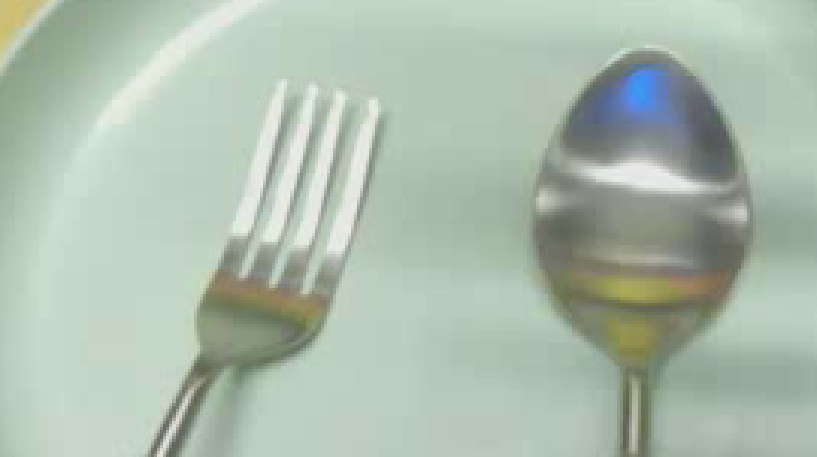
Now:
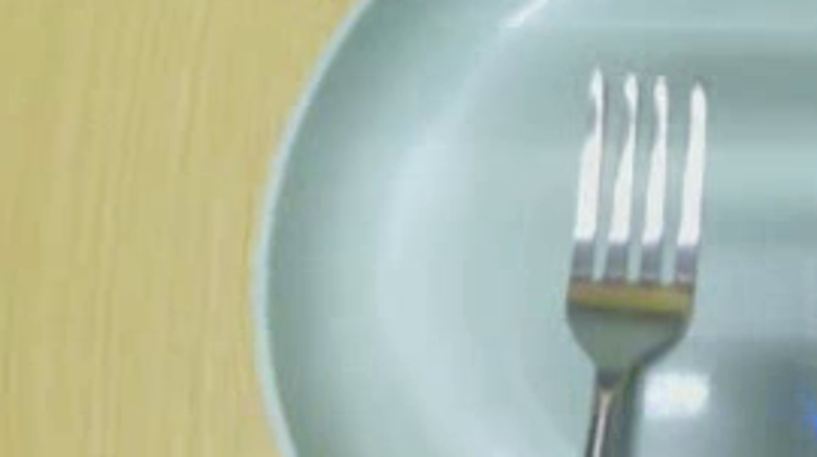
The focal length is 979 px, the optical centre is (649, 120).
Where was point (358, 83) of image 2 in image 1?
[59, 60]
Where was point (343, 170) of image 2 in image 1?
[30, 141]
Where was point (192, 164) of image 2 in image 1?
out of view
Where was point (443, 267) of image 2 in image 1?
[103, 248]
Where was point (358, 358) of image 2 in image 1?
[9, 321]
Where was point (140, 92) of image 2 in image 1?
out of view
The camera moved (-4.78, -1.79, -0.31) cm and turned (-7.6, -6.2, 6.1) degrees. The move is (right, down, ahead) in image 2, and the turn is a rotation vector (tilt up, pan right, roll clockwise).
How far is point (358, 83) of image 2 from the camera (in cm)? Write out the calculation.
Match in image 1: (59, 60)
Lens distortion: too large to triangulate
Depth by eye: about 19.1 cm
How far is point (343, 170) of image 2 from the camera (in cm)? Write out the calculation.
Match in image 1: (30, 141)
Lens distortion: too large to triangulate
Depth by eye: about 18.9 cm
